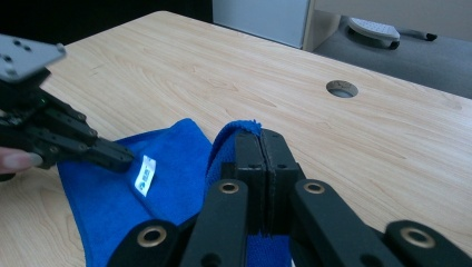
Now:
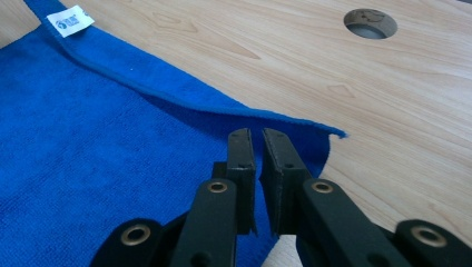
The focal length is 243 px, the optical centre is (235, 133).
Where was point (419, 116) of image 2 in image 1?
[367, 138]
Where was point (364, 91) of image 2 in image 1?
[337, 125]
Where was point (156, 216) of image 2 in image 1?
hidden
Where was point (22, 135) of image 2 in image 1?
[143, 142]
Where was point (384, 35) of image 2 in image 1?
[352, 95]
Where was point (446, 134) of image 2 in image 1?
[382, 148]
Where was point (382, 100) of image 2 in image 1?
[347, 130]
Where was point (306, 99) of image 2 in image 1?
[304, 129]
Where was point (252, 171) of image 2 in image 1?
on the gripper
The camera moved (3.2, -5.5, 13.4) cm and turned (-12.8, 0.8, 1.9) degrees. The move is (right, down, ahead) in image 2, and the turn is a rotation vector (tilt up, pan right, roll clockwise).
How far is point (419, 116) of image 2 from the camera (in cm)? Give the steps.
Match in image 1: (367, 138)
Lens distortion: small
With the camera's turn undone = (367, 138) rotated by (12.8, -0.8, -1.9) degrees = (365, 79)
Parallax in x = 365 - 419 = -54 px
Pixels from centre = 365 - 235 = 130 px
Depth = (focal length · move right - pixels from centre · move ahead) / parallax = (243 · 3.2 - 130 · 13.4) / (-54) = (777.6 - 1742) / (-54) = -964.4 / (-54) = 17.9 cm
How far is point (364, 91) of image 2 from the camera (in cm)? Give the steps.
Match in image 1: (337, 125)
Lens distortion: small
With the camera's turn undone = (337, 125) rotated by (12.8, -0.8, -1.9) degrees = (335, 66)
Parallax in x = 335 - 364 = -29 px
Pixels from centre = 335 - 235 = 100 px
Depth = (focal length · move right - pixels from centre · move ahead) / parallax = (243 · 3.2 - 100 · 13.4) / (-29) = (777.6 - 1340) / (-29) = -562.4 / (-29) = 19.4 cm
